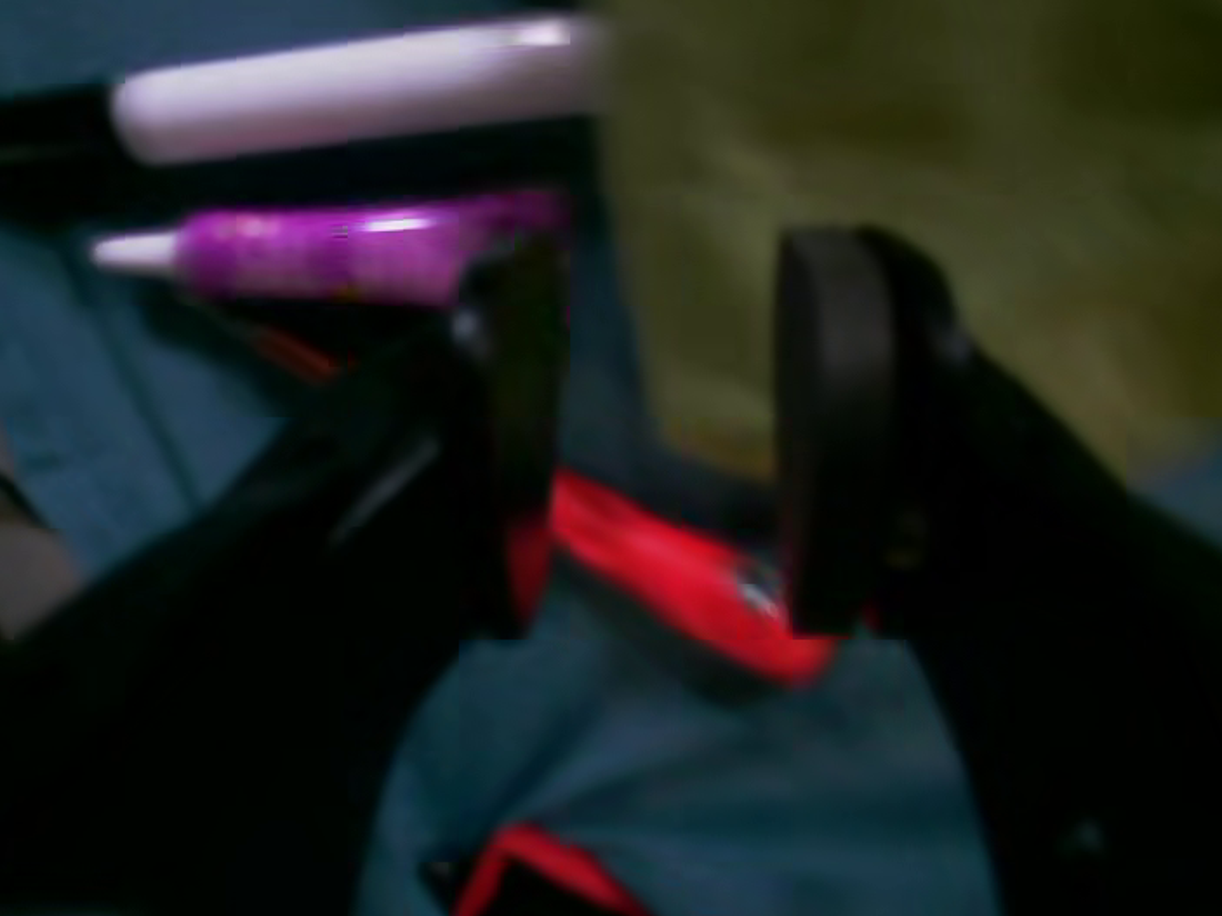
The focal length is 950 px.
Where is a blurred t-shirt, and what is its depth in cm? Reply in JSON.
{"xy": [1132, 13], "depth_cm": 12.8}
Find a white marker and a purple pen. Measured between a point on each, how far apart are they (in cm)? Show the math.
White marker: pixel (350, 91), depth ~ 16.6 cm
Purple pen: pixel (334, 247), depth ~ 17.1 cm
Offset in the image plane ~ 2.7 cm
Depth offset = 17.1 - 16.6 = 0.5 cm
Distance = sqrt(offset in the image plane**2 + depth offset**2) = sqrt(2.7**2 + 0.5**2) = 2.7 cm
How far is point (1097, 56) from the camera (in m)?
0.131
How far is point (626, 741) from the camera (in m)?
0.195
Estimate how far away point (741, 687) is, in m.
0.192
